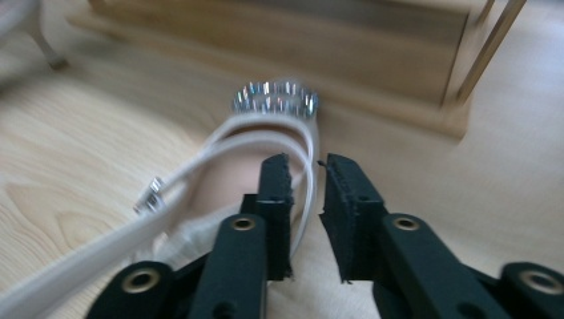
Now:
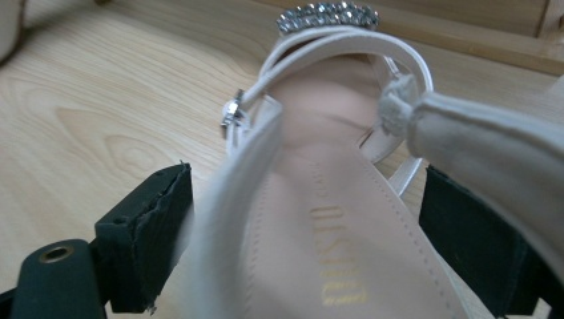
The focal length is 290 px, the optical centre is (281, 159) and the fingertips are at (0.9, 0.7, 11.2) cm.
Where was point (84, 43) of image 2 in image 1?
[39, 112]
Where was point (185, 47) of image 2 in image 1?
[138, 115]
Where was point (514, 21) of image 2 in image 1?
[424, 91]
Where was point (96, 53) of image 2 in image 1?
[51, 123]
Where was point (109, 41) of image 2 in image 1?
[64, 110]
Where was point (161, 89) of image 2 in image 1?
[114, 161]
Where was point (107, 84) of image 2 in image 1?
[60, 157]
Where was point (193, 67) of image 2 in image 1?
[145, 137]
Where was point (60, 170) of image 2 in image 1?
[8, 254]
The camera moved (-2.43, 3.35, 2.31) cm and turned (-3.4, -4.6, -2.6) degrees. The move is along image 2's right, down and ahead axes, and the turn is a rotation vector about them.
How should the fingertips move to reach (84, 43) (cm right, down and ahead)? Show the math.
Match in image 1: (39, 112)
Lens distortion: small
Corrected for the turn = (39, 112) rotated by (3.4, 4.6, 2.6) degrees = (76, 88)
Parallax in y = 88 - 43 = 45 px
Pixels from centre = 88 - 159 = -71 px
Depth = (focal length * move down - pixels from centre * move ahead) / parallax = (290 * 3.35 - (-71) * 2.31) / 45 = (971.5 - (-164.01)) / 45 = 1135.51 / 45 = 25.2 cm
Right of the camera ≈ -17.3 cm
Down from the camera ≈ -10.2 cm
From the fingertips = (right, down, depth) - fingertips = (-17.3, -10.2, 25.2) - (0.9, 0.7, 11.2) = (-18.2, -10.9, 14.0) cm
Between the fingers? no
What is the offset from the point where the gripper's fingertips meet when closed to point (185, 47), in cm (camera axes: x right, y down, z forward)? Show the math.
Match in image 1: (138, 115)
Lens distortion: small
Corrected for the turn = (138, 115) rotated by (3.4, 4.6, 2.6) degrees = (167, 93)
Parallax in y = 93 - 47 = 46 px
Pixels from centre = 93 - 159 = -66 px
Depth = (focal length * move down - pixels from centre * move ahead) / parallax = (290 * 3.35 - (-66) * 2.31) / 46 = (971.5 - (-152.46)) / 46 = 1123.96 / 46 = 24.4 cm
Right of the camera = (x - centre x) * depth / focal length = (185 - 281) * 24.4 / 290 = -8.1 cm
Down from the camera = (y - centre y) * depth / focal length = (47 - 159) * 24.4 / 290 = -9.4 cm
From the fingertips = (right, down, depth) - fingertips = (-8.1, -9.4, 24.4) - (0.9, 0.7, 11.2) = (-9.0, -10.1, 13.2) cm
Between the fingers? no
